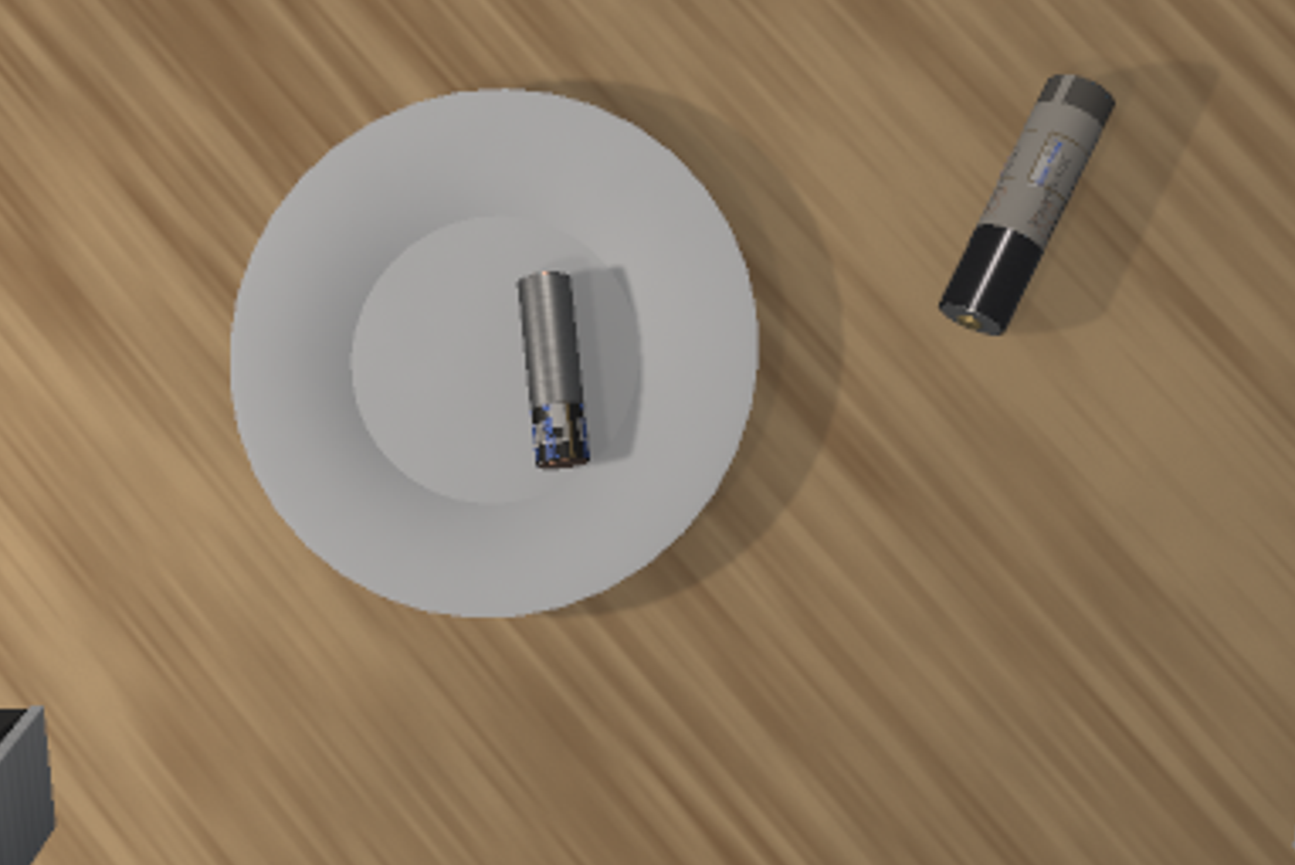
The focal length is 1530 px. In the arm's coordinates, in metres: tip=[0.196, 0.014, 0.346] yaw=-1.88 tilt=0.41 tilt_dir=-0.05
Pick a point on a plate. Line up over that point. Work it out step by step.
Plate: at (435, 351)
Spot straight below the gripper: (705, 716)
Offset right in the picture ~ -0.074 m
Offset up in the picture ~ 0.097 m
Picture right, in the arm's axes = (cos(yaw), sin(yaw)) = (cos(-1.88), sin(-1.88)) = (-0.304, -0.953)
Picture up, in the arm's axes = (-sin(yaw), cos(yaw)) = (0.953, -0.304)
Move = offset right * picture right + offset up * picture up = -0.074 * (-0.304, -0.953) + 0.097 * (0.953, -0.304) = (0.115, 0.041) m
New position = tip + move = (0.196, 0.014) + (0.115, 0.041) = (0.311, 0.055) m
Distance to move = sqrt(0.115**2 + 0.041**2) = 0.122 m
Lined up already (within 0.02 m)? 0.122 >= 0.02, so no
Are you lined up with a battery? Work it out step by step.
Battery: at (554, 371)
Spot straight below the gripper: (705, 716)
Offset right in the picture ~ -0.040 m
Offset up in the picture ~ 0.088 m
Picture right, in the arm's axes = (cos(yaw), sin(yaw)) = (cos(-1.88), sin(-1.88)) = (-0.304, -0.953)
Picture up, in the arm's axes = (-sin(yaw), cos(yaw)) = (0.953, -0.304)
Move = offset right * picture right + offset up * picture up = -0.040 * (-0.304, -0.953) + 0.088 * (0.953, -0.304) = (0.096, 0.011) m
New position = tip + move = (0.196, 0.014) + (0.096, 0.011) = (0.292, 0.025) m
Distance to move = sqrt(0.096**2 + 0.011**2) = 0.097 m
Lined up (within 0.02 m)? 0.097 >= 0.02, so no
